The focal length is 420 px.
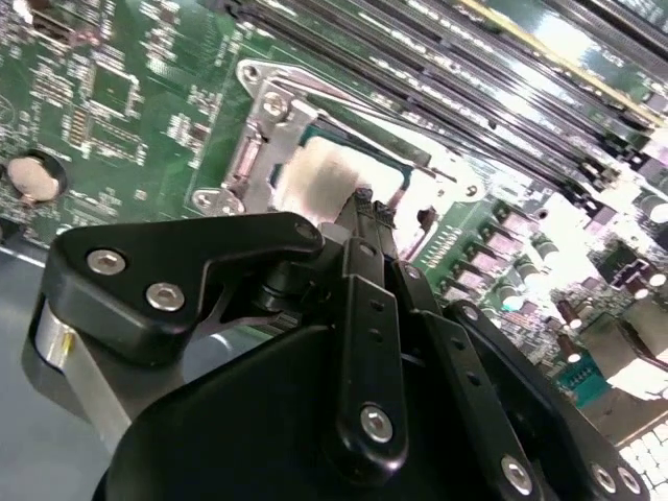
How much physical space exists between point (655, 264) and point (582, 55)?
0.10 meters

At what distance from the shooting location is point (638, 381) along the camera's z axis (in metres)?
0.17

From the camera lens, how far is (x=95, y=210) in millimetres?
181

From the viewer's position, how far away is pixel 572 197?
0.498 ft

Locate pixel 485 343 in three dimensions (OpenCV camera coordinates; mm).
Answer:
(40, 25, 107)

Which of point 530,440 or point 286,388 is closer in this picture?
point 286,388

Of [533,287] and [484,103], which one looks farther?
[533,287]

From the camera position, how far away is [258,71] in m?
0.14

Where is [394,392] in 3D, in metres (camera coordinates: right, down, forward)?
(0.010, 0.024, 0.070)

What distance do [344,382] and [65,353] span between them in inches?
1.97

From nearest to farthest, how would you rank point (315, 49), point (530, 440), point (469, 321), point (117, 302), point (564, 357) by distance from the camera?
point (117, 302), point (530, 440), point (469, 321), point (315, 49), point (564, 357)

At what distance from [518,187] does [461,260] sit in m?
0.04

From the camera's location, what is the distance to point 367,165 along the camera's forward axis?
0.15 metres

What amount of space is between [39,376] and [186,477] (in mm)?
47

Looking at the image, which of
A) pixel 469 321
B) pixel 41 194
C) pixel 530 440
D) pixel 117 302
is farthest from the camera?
pixel 41 194

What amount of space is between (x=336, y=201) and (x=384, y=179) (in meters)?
0.02

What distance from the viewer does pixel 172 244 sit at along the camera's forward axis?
0.273 feet

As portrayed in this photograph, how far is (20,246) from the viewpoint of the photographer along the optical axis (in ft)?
0.62

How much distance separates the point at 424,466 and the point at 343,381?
0.02 metres

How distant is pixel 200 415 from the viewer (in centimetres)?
5.9

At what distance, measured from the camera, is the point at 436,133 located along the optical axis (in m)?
0.15

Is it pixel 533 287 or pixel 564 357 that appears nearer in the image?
pixel 533 287

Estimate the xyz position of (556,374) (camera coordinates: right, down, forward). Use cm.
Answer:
(11.6, 6.5, 21.2)
